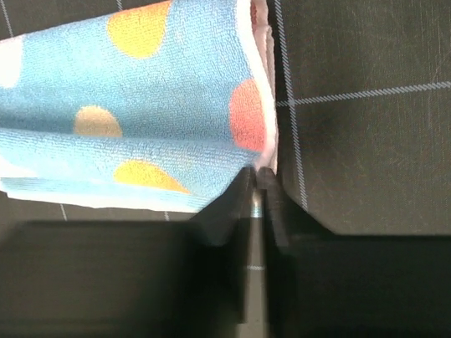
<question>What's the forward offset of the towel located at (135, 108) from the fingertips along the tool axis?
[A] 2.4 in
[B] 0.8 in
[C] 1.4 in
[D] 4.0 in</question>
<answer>A</answer>
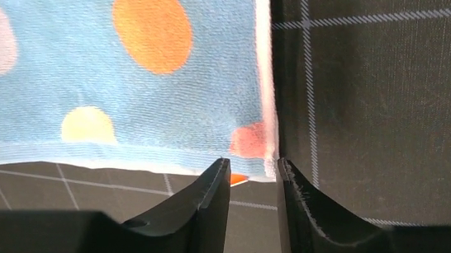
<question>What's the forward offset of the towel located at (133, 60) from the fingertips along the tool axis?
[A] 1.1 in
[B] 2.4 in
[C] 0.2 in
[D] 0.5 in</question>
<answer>B</answer>
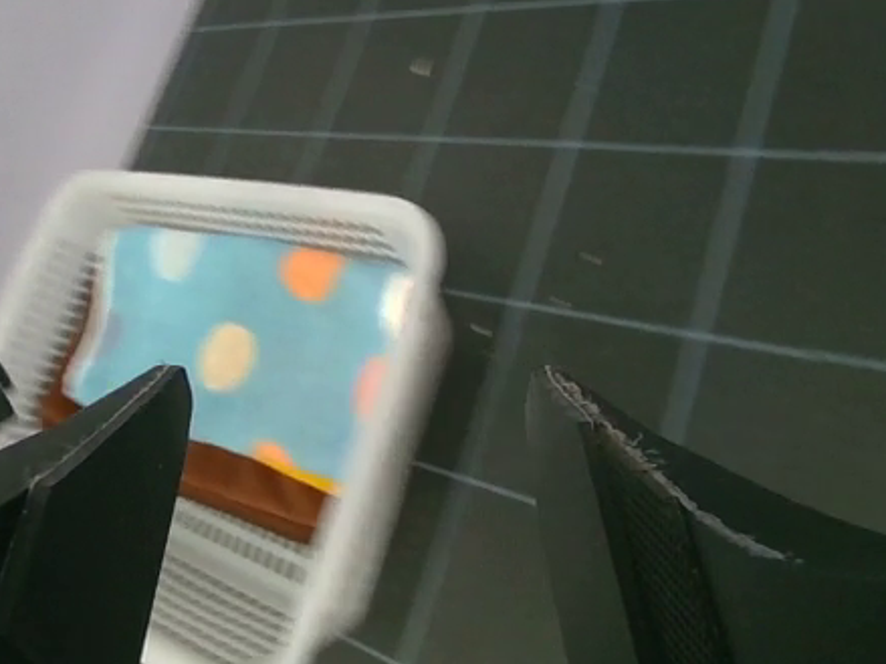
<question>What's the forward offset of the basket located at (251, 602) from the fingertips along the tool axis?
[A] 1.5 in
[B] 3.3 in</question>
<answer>B</answer>
